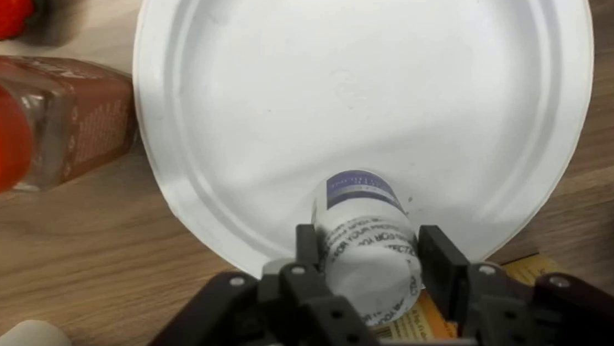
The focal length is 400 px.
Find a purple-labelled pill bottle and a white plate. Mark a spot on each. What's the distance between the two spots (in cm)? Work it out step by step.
Purple-labelled pill bottle: pixel (367, 245), depth: about 14.8 cm
White plate: pixel (370, 93), depth: about 21.2 cm
Gap across the image: about 7.3 cm
Depth gap = 21.2 - 14.8 = 6.4 cm
Straight-line distance = sqrt(gap across the image^2 + depth gap^2) = sqrt(7.3^2 + 6.4^2) = 9.7 cm
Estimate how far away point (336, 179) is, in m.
0.207
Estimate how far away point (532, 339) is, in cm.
8.8
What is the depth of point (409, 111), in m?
0.214
